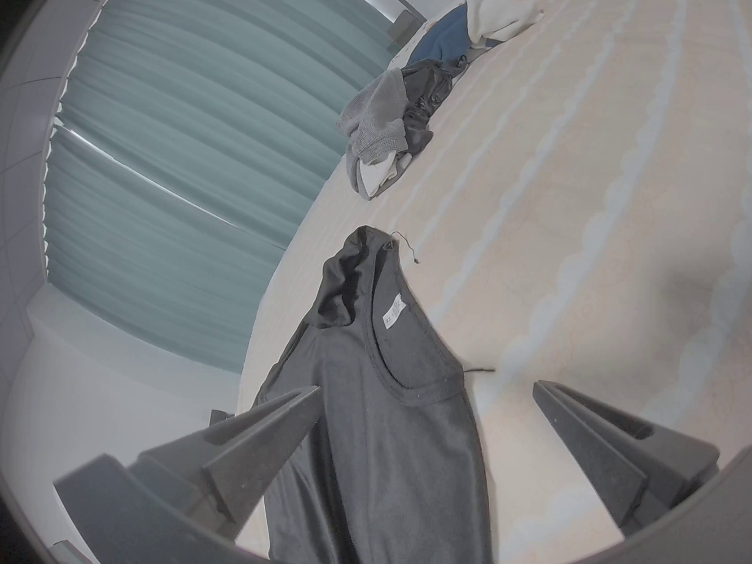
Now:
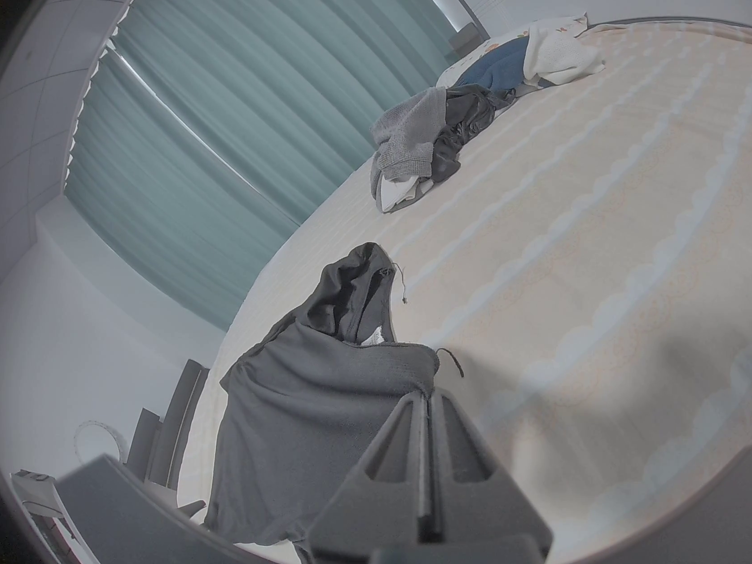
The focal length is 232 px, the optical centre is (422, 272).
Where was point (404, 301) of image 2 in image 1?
[416, 261]
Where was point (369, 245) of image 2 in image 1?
[362, 230]
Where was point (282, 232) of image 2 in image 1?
[271, 259]
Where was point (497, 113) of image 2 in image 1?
[454, 81]
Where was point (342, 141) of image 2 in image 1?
[307, 155]
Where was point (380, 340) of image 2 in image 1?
[402, 306]
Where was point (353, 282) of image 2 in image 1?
[356, 269]
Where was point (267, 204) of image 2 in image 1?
[249, 236]
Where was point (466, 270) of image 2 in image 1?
[469, 212]
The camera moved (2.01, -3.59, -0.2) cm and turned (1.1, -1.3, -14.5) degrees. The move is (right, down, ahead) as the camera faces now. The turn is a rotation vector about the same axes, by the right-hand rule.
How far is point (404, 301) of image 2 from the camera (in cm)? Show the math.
Match in image 1: (416, 261)
Lens distortion: small
Without the rotation = (416, 261) rotated by (-1.1, 1.3, 14.5) degrees = (424, 265)
Disparity in y = 265 − 301 = -36 px
Pixels from centre = 265 − 272 = -7 px
Depth = (focal length × move down − pixels from centre × move ahead) ÷ disparity = (232 × (-3.59) − (-7) × (-0.2)) ÷ (-36) = (-832.88 − 1.4) ÷ (-36) = -834.28 ÷ (-36) = 23.2 cm
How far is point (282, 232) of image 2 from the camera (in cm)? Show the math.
Match in image 1: (271, 259)
Lens distortion: too large to triangulate
Estimated depth ≈ 161.2 cm
